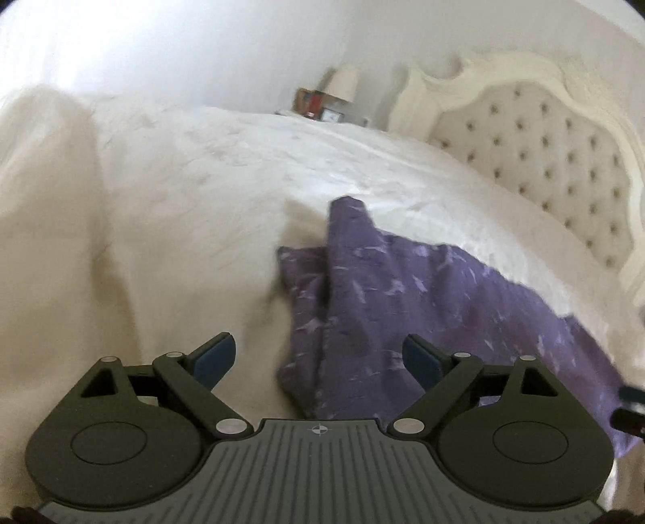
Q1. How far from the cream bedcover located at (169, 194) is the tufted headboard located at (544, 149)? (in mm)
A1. Just about 1590 millimeters.

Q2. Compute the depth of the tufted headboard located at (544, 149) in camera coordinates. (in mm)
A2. Estimated at 1085 millimeters.

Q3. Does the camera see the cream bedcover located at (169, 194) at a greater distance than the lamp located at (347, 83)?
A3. No

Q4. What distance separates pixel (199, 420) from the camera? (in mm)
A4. Looks like 62 millimeters.

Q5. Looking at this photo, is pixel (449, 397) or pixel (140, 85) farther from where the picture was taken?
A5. The farther one is pixel (140, 85).

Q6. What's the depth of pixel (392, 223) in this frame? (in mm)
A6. The camera is 446 millimeters from pixel (392, 223).

